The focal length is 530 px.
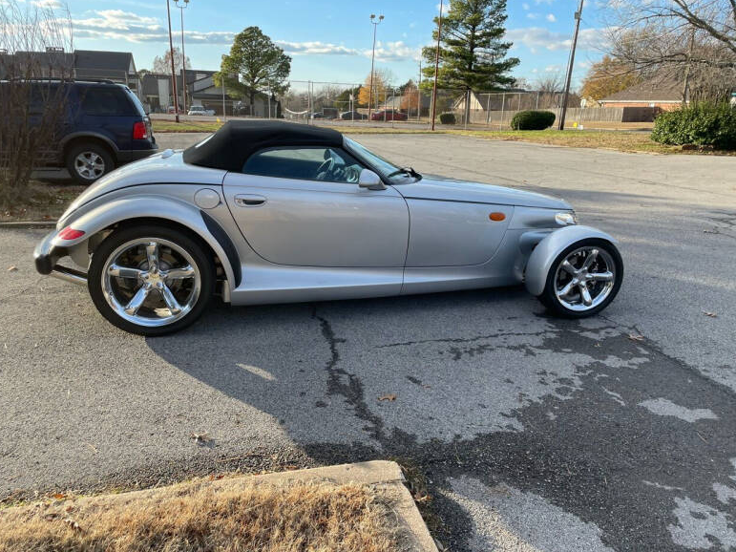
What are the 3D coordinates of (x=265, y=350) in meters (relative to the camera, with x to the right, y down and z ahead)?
(-0.71, 0.51, 3.67)

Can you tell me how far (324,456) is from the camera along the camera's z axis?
2.56 m

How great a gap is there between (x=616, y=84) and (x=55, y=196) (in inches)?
1142

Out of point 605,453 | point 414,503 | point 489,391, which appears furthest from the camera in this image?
point 489,391

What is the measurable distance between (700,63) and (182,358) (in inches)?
1031

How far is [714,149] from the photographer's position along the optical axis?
20828mm

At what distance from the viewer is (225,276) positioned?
3.78 metres

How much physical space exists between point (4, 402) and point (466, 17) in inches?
2275

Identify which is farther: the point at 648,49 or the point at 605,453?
the point at 648,49

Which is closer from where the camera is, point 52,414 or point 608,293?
point 52,414

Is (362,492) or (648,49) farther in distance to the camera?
(648,49)

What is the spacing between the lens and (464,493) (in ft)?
7.72

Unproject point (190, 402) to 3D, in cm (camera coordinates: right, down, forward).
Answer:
(-101, 72, 301)

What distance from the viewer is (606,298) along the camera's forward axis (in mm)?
4383

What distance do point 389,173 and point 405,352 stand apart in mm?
1481

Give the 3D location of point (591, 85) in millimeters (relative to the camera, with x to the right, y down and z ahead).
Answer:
(33259, -28354, 78760)

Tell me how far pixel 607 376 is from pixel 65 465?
3.11 metres

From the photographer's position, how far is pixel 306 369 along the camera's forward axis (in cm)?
343

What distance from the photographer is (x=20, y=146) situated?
292 inches

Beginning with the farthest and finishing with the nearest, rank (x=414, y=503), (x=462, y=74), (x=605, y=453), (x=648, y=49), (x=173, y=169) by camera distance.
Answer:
1. (x=462, y=74)
2. (x=648, y=49)
3. (x=173, y=169)
4. (x=605, y=453)
5. (x=414, y=503)

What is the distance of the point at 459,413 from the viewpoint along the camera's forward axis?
2.97m

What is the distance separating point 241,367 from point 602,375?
2342 mm

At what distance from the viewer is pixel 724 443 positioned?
2.75 meters
